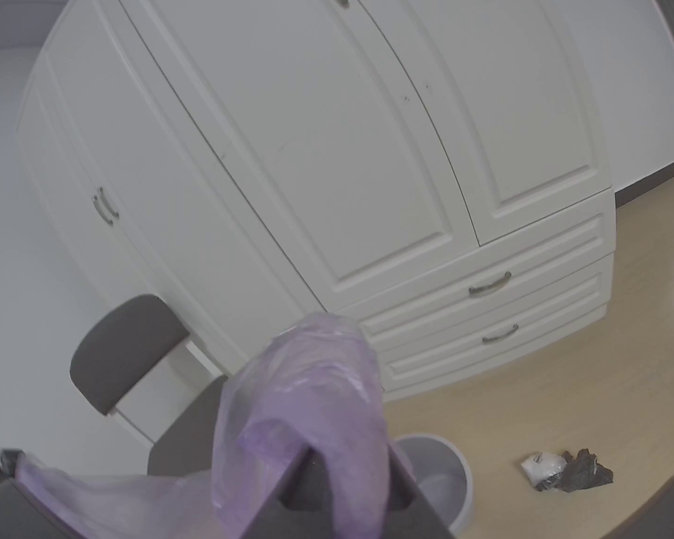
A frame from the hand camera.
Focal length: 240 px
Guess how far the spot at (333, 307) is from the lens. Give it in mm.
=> About 607 millimeters
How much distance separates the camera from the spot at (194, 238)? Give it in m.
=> About 0.559 meters
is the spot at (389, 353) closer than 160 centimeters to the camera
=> Yes
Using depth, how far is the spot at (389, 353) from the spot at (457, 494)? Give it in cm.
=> About 42.6 centimeters
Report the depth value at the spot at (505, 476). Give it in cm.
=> About 38.6 centimeters
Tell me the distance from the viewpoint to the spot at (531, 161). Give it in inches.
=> About 15.5 inches
